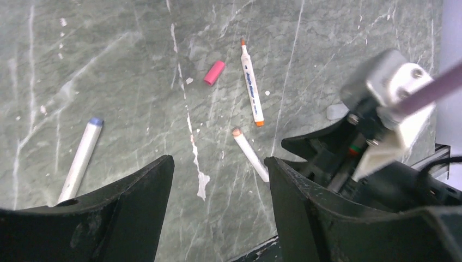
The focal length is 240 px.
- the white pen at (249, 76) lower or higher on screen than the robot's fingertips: higher
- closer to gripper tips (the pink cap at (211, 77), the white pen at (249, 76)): pink cap
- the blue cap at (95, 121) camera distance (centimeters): 23.0
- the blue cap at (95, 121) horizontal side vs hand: left
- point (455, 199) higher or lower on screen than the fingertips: lower
